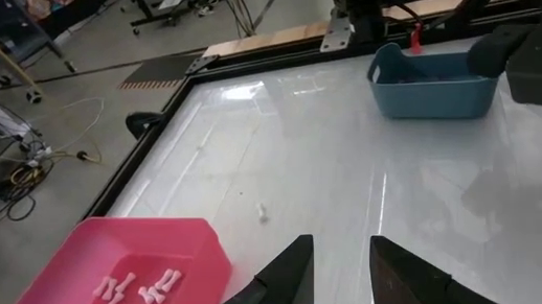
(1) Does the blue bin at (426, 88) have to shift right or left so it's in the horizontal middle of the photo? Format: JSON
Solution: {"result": "left"}
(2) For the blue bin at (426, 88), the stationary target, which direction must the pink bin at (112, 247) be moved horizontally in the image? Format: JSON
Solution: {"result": "right"}
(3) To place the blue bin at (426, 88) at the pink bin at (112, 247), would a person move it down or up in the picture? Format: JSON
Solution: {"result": "down"}
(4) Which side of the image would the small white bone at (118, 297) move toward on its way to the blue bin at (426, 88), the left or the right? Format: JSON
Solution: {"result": "right"}
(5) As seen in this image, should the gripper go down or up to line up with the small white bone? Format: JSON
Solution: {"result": "down"}
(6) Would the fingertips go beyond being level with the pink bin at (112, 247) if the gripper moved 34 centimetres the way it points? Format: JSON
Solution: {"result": true}
